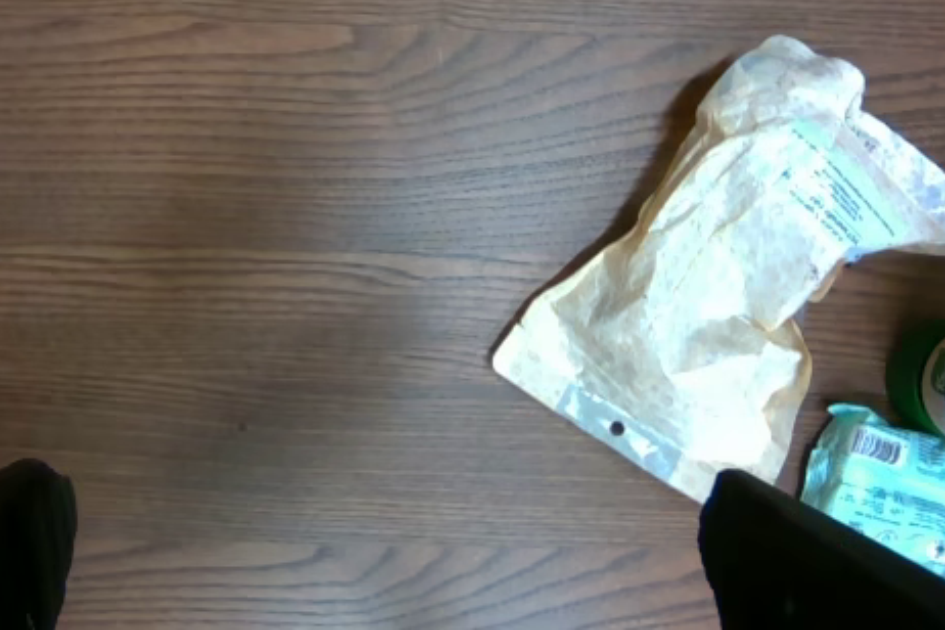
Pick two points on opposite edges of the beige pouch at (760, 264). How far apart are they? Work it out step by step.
True span ≈ 20.9 cm
Endpoints: (597, 437), (888, 129)
Span in the image = √((888 - 597)² + (437 - 129)²) = 424 px
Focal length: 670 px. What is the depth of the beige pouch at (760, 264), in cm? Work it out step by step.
Depth = focal length · true span / span in the image = 670 · 20.9 / 424 = 33.0 cm
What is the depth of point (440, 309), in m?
0.365
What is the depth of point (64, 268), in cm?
36.0
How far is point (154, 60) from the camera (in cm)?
35.7
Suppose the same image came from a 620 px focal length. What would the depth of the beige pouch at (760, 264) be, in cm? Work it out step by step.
Depth = focal length · true span / span in the image = 620 · 20.9 / 424 = 30.6 cm
